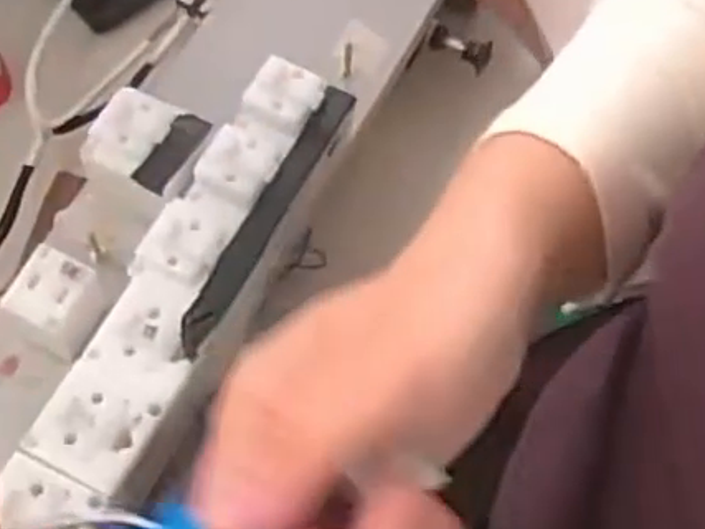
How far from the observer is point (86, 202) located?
488mm

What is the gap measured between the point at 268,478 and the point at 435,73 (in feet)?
1.350

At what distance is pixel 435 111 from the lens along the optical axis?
23.81 inches

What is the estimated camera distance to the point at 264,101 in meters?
0.459

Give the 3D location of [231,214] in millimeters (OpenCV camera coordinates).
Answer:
(-56, -23, 443)

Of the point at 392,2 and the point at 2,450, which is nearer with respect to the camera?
the point at 2,450

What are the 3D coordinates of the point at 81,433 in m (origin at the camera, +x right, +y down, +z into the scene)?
(-0.114, 0.071, 0.393)

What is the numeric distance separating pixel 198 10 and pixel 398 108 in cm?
13.8

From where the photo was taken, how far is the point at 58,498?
380mm

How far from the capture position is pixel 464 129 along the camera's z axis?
613 millimetres

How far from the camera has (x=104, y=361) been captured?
1.336 ft

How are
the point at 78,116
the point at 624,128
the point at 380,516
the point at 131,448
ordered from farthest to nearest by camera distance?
the point at 78,116
the point at 131,448
the point at 624,128
the point at 380,516

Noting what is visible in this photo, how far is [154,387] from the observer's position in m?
0.405

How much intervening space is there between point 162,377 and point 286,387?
0.600 ft

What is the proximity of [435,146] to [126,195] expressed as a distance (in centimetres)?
21.3

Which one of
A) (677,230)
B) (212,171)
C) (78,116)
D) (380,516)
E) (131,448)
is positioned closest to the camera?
(380,516)

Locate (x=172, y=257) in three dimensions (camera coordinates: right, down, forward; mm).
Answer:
(-82, -3, 430)

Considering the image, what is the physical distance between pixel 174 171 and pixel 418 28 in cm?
19.5

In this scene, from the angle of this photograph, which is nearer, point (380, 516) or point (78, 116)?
point (380, 516)

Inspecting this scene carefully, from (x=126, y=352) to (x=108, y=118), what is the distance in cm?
11.7

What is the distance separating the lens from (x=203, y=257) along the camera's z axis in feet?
1.411

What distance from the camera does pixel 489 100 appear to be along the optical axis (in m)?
0.607

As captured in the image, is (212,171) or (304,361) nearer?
(304,361)
